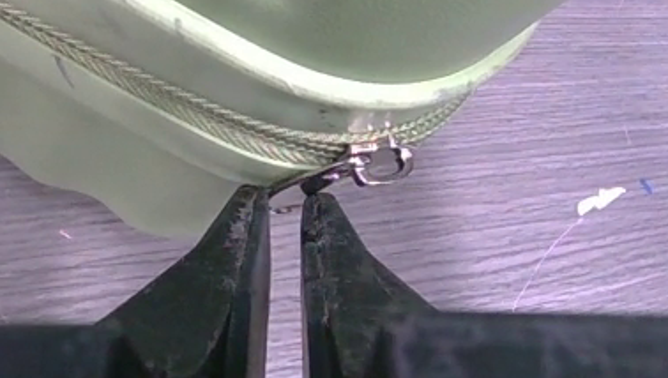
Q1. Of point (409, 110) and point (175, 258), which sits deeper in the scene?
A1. point (175, 258)

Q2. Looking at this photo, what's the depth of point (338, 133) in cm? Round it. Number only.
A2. 13

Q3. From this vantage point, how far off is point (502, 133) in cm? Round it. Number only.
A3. 31

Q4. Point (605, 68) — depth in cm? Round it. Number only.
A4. 34

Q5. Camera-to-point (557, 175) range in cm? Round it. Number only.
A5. 32

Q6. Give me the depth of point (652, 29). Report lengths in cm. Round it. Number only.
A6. 36

